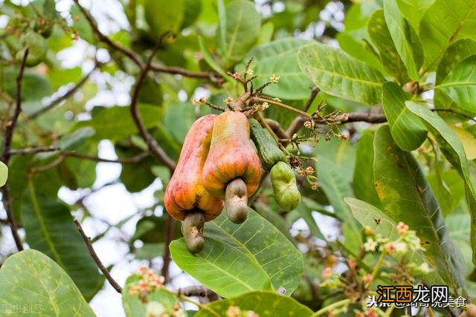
Question: The point at x=407, y=240 nearer to the lens than the large green leaf near x=415, y=206? Return a boolean.
Answer: true

Question: What's the distance to the cluster of cashew fruit near x=221, y=174 from the camera position?
Answer: 74.9cm

Question: Which is the far one, the point at x=243, y=173 or the point at x=437, y=56?
Answer: the point at x=437, y=56

Question: depth from camera for the green cashew nut near x=285, y=186
Answer: 76.2cm

Question: Is the point at x=384, y=171 less than 100cm out from the lens? Return a boolean.
Answer: true

Question: Distance from the green cashew nut near x=285, y=186 to the cluster of cashew fruit near x=221, y=174?
Answer: 4.9cm

